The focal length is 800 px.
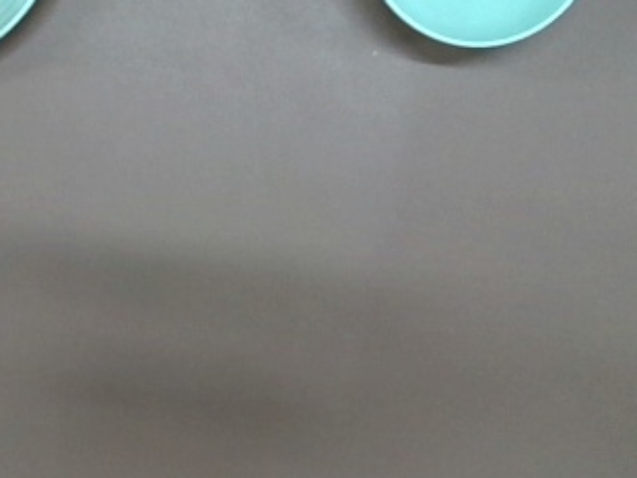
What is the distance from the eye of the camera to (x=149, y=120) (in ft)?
1.64

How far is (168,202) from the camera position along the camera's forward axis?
1.669ft

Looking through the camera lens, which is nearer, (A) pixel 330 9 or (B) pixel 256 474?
(A) pixel 330 9

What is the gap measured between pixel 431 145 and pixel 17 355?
0.30 m

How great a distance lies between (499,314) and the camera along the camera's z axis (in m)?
0.54

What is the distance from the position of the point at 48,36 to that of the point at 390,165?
9.17 inches

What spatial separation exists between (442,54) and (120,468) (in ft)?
1.13

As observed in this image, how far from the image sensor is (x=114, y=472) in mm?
531

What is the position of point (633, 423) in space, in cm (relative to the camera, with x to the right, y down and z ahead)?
(20.8, 12.3, 56.4)

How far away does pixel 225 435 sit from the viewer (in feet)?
1.75

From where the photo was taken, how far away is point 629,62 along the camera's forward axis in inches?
20.81

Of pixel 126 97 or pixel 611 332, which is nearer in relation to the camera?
pixel 126 97

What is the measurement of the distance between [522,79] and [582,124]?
48 millimetres

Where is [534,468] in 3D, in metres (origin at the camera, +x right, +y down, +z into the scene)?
(0.144, 0.155, 0.561)

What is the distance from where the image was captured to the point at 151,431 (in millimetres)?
529

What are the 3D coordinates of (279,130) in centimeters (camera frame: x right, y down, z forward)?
(-2.6, -6.9, 51.0)

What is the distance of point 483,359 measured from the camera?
54.6 centimetres

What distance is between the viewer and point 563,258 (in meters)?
0.54

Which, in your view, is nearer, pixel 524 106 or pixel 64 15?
pixel 64 15

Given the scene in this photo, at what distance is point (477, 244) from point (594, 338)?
102 mm

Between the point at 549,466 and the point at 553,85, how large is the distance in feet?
0.83
